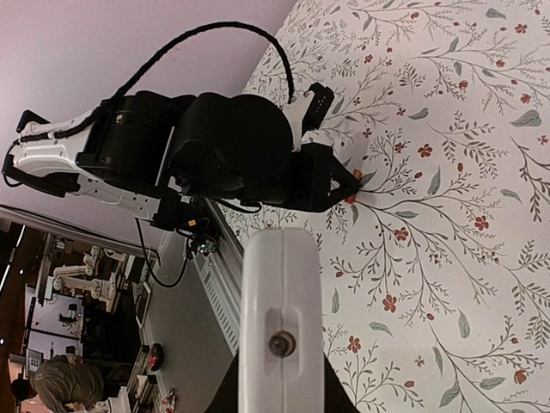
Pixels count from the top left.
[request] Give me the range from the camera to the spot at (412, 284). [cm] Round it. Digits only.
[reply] 26
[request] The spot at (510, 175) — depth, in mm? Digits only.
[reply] 210
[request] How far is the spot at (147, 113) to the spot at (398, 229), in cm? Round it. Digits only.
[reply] 27
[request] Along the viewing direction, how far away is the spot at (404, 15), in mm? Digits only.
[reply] 358
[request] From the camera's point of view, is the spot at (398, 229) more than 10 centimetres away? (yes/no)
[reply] yes
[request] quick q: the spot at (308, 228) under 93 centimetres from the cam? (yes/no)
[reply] yes
